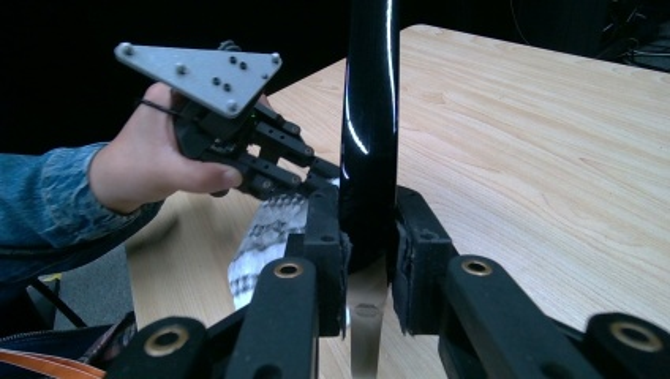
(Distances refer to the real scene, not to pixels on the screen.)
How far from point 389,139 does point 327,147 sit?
0.349 meters

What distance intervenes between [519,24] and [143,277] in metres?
1.586

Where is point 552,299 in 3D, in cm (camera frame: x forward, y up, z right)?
(23.5, -7.6, 15.0)

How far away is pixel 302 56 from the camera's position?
1.018 m

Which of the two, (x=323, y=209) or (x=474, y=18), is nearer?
(x=323, y=209)

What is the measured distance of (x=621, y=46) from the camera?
141.6cm

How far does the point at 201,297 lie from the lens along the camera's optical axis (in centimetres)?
30.5

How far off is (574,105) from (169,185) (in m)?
0.416

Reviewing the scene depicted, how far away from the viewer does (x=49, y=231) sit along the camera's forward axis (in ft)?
0.889

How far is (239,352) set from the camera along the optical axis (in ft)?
0.162

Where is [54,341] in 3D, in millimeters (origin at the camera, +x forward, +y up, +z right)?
(353, -158, -290)

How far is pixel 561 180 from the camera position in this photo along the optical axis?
30.8 cm

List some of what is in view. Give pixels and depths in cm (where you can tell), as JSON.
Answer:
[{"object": "plate", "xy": [368, 119], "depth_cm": 8.2}, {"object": "cloth", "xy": [264, 236]}]

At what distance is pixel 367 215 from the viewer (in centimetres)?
8.6

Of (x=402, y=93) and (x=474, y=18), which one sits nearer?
(x=402, y=93)

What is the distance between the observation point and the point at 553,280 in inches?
9.62

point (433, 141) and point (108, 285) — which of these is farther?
point (108, 285)

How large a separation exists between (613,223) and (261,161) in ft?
0.904
